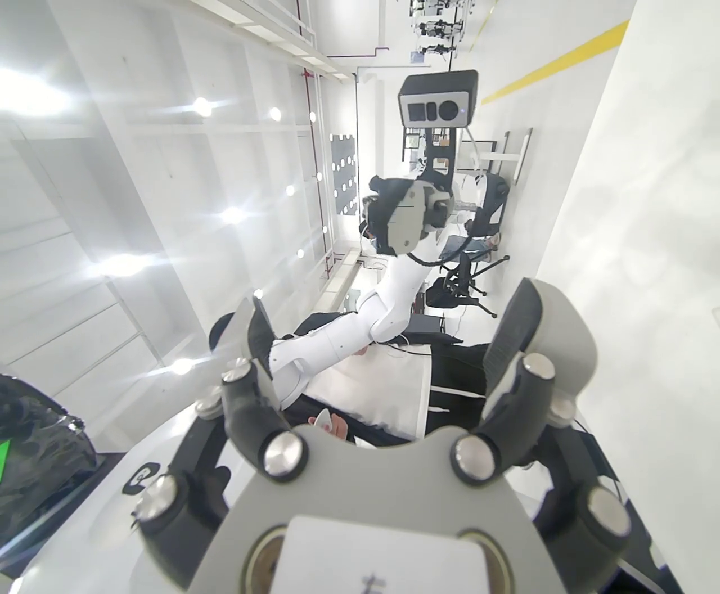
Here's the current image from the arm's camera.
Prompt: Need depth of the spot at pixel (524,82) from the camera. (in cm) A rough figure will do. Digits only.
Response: 253

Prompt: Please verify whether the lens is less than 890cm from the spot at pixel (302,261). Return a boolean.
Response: True

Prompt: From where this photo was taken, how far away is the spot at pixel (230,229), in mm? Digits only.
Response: 4374

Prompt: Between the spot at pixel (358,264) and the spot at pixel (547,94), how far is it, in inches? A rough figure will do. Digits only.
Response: 191

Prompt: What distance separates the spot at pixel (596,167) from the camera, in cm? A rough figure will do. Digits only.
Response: 39

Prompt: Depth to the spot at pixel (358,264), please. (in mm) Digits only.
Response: 6327

